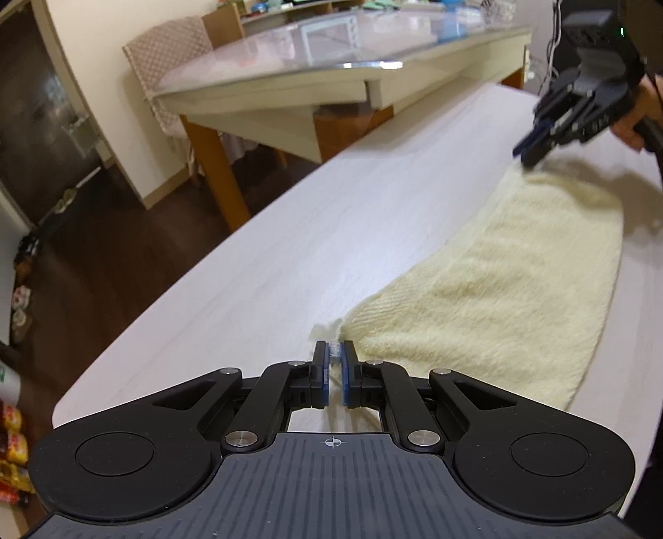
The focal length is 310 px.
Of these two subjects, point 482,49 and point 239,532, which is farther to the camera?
point 482,49

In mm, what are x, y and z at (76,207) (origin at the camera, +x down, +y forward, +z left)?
(-566, 1933, 2190)

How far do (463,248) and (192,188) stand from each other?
1709mm

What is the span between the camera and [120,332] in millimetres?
1071

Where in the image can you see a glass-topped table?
(332, 71)

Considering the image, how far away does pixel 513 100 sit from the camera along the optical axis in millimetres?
393

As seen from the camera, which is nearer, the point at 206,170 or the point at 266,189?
the point at 206,170

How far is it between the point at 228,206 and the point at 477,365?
1035 mm

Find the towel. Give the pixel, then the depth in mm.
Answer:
(510, 299), 182 mm

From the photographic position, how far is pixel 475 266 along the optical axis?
0.650 feet

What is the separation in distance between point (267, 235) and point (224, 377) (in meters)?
0.204

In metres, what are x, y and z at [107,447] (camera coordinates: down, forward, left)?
(0.038, 0.046, 0.048)

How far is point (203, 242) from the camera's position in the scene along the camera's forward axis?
1.301 m

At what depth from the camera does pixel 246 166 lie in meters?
1.552

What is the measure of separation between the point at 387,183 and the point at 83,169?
306.9cm

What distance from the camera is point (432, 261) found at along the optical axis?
214 millimetres

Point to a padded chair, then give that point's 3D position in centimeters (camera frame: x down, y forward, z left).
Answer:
(166, 54), at (-106.3, 105.4, 80.2)

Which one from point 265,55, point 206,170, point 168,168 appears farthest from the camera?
point 168,168

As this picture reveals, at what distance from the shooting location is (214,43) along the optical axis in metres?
1.196

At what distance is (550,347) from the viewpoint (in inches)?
6.23

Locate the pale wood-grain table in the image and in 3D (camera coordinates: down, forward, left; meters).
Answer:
(290, 257), at (-0.014, 0.257, 0.034)
